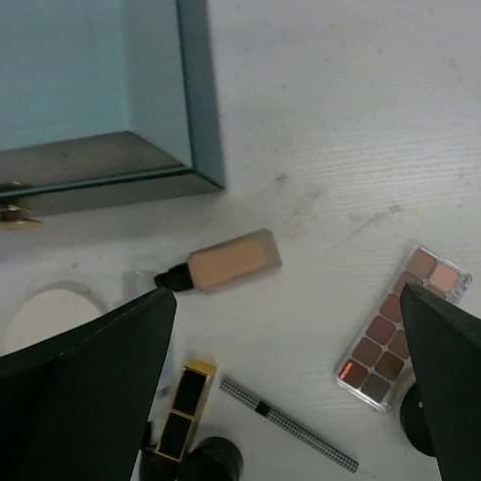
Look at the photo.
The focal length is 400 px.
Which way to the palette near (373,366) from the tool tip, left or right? Right.
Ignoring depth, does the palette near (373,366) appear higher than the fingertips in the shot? No.
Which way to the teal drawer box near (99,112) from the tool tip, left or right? Left.
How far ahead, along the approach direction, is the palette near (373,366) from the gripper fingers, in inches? ~1.9 inches.
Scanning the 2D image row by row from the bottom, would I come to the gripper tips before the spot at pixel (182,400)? No.
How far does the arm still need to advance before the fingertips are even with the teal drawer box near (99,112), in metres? ~0.081 metres.
